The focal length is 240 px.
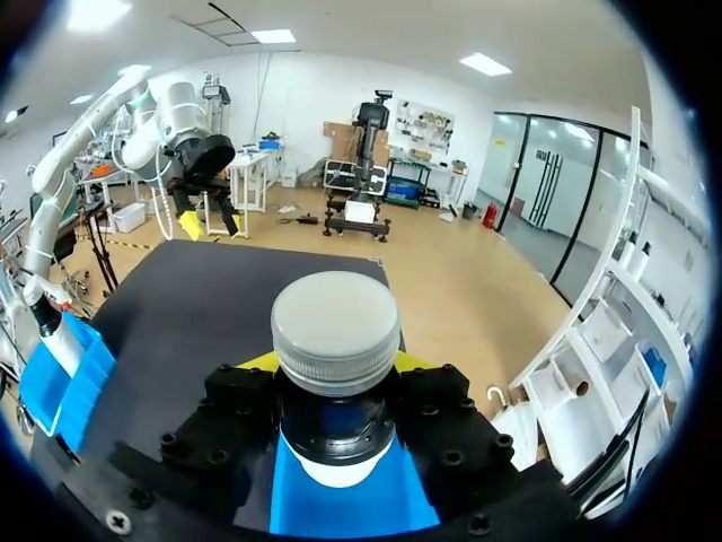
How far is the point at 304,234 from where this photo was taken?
2434 mm

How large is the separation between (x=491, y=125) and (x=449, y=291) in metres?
3.895

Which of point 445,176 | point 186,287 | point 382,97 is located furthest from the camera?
point 445,176

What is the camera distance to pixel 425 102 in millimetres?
3351

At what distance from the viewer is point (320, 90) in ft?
10.444

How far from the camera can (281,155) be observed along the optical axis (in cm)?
370.3

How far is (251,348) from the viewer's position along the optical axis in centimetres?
37.0

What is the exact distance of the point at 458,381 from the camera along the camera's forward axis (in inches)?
2.95

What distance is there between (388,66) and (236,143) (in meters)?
2.986

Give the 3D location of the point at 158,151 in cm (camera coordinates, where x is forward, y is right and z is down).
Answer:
(30.1, -35.3, -21.0)

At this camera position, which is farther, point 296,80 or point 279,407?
point 296,80

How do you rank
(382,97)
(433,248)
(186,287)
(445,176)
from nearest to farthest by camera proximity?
(186,287), (382,97), (433,248), (445,176)

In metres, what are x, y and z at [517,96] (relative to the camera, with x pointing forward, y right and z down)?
(2.661, 3.056, -3.040)

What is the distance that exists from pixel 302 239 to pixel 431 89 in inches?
139.90

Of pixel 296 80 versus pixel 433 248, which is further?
pixel 296 80

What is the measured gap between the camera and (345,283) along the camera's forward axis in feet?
0.286

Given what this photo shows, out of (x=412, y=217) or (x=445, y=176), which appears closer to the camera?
(x=412, y=217)

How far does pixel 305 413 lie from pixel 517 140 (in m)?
4.731

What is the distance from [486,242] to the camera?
10.198ft

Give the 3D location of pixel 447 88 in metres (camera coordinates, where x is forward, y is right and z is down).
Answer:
(3.175, 1.794, -3.187)

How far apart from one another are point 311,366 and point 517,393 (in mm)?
1604

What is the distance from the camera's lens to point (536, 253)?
277.7cm

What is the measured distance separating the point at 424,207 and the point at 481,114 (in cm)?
233.4
